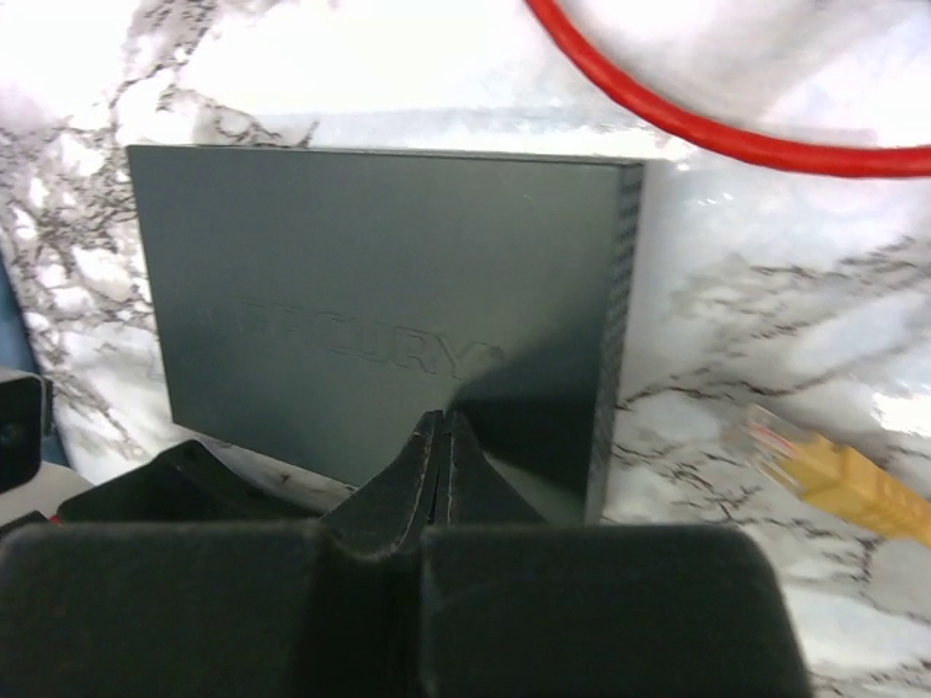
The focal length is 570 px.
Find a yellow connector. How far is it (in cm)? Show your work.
Position in the image: (829, 476)
Opposite edges: (824, 509), (851, 448)
Span in the image = √((851 − 824)² + (509 − 448)²) = 67 px
Physical span ≈ 1.4 cm
Depth = focal length × physical span / span in the image = 570 × 1.4 / 67 = 11.9 cm
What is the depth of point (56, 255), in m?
0.26
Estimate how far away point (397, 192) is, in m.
0.14
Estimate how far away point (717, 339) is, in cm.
13.8
